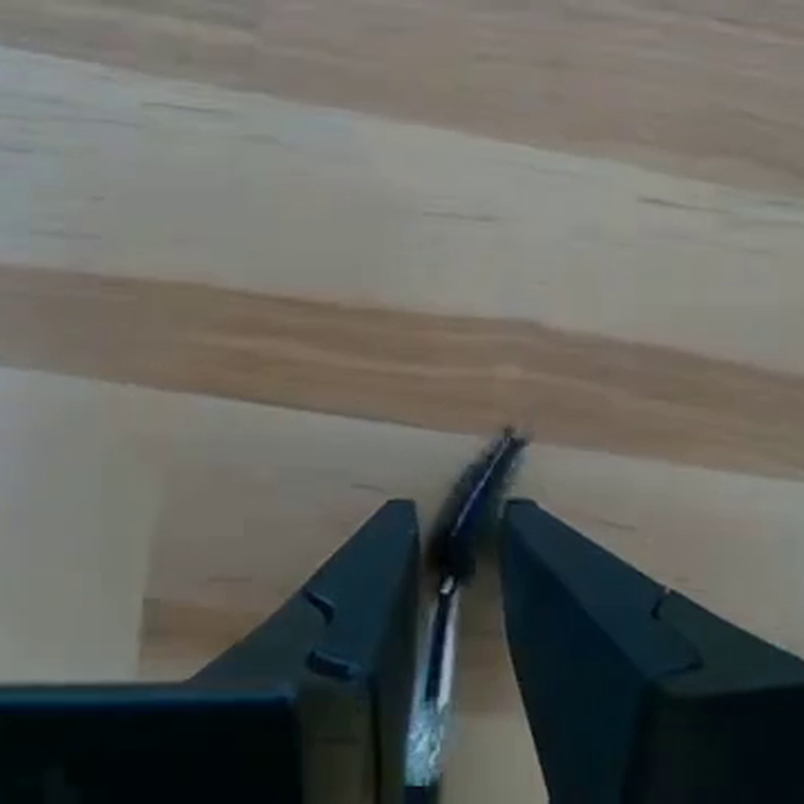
hand move to the thin brush @ (467,517): Left by 1 millimeter, up by 2 millimeters, back by 0 millimeters
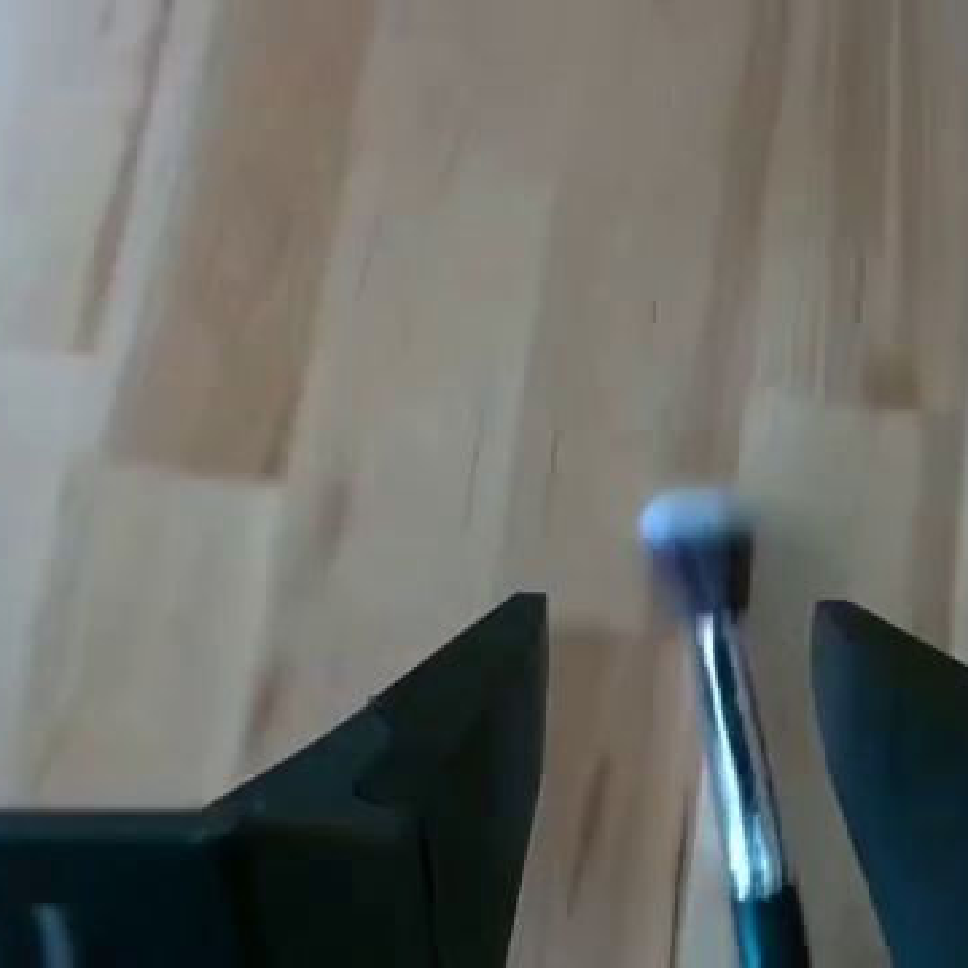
hand move to the silver ferrule: Right by 11 millimeters, down by 43 millimeters, forward by 33 millimeters
